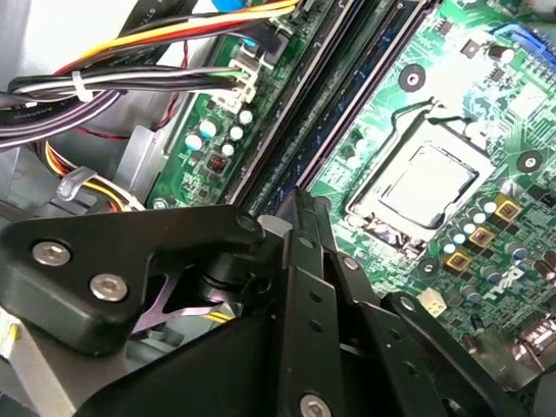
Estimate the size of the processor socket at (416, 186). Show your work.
Physical size ≈ 6.6 cm
Edges: (372, 234), (464, 135)
Size in the image = sqrt((464 - 372)^2 + (234 - 135)^2) = 135 px
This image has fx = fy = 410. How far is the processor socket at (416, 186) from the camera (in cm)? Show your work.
Distance = focal length * physical size / size in the image = 410 * 6.6 / 135 = 20.0 cm
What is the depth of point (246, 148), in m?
0.19
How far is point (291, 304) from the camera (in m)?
0.09
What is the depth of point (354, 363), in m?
0.09
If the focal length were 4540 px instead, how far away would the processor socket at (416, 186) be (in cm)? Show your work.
Distance = focal length * physical size / size in the image = 4540 * 6.6 / 135 = 222.0 cm
